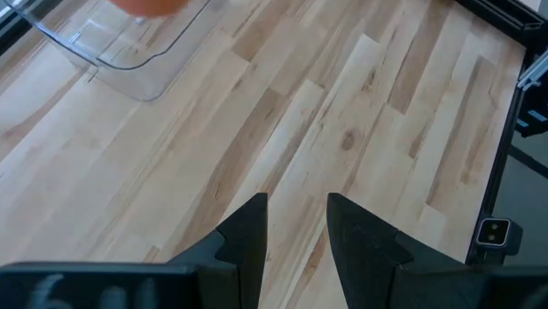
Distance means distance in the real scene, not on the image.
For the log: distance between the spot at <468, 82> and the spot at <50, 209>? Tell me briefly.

About 70.2 centimetres.

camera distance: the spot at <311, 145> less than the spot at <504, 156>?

Yes

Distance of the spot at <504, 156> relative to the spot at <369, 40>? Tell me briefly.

About 32.3 centimetres.

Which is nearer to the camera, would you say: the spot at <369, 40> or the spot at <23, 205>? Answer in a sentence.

The spot at <23, 205> is in front.

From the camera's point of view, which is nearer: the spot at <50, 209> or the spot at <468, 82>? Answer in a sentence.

The spot at <50, 209> is closest.

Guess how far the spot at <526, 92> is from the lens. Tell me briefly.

Looks like 56.9 centimetres.

